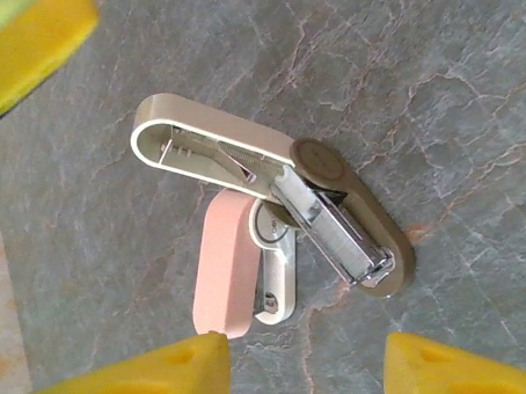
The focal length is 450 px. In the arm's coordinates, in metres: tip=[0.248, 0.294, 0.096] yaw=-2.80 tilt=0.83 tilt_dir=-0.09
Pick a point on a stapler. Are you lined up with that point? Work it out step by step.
Stapler: at (278, 204)
Going straight down, the gripper lands at: (476, 266)
Gap right in the picture: about -0.072 m
Gap up in the picture: about 0.014 m
Picture right, in the arm's axes = (cos(yaw), sin(yaw)) = (cos(-2.80), sin(-2.80)) = (-0.942, -0.335)
Picture up, in the arm's axes = (-sin(yaw), cos(yaw)) = (0.335, -0.942)
Move = gap right * picture right + gap up * picture up = -0.072 * (-0.942, -0.335) + 0.014 * (0.335, -0.942) = (0.073, 0.011) m
Target = tip + move = (0.248, 0.294) + (0.073, 0.011) = (0.321, 0.305) m
Distance to move = sqrt(0.073^2 + 0.011^2) = 0.074 m
Lined up (within 0.02 m)? 0.074 >= 0.02, so no
